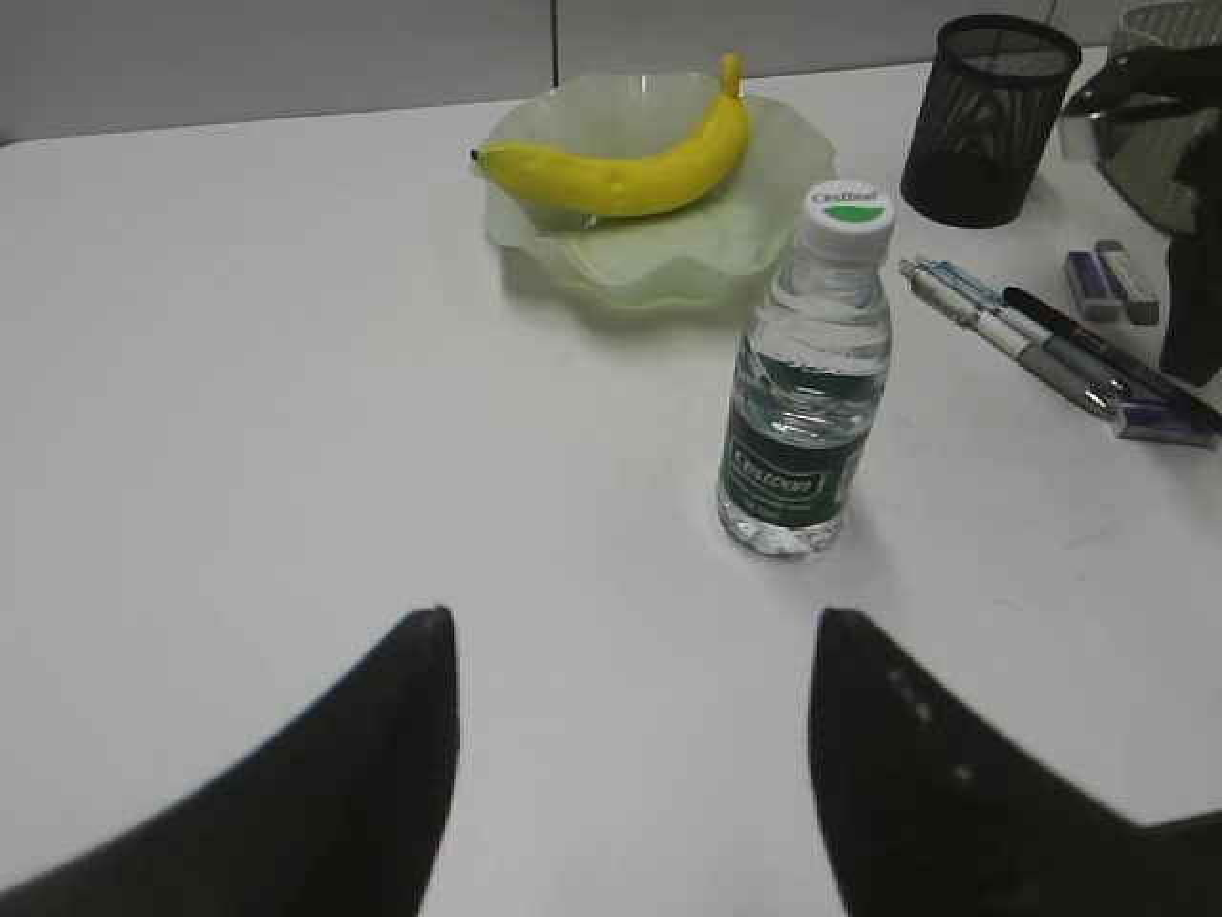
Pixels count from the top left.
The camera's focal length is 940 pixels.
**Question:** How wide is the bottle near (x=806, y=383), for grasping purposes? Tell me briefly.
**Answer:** In reality, the bottle near (x=806, y=383) is 56 mm wide.

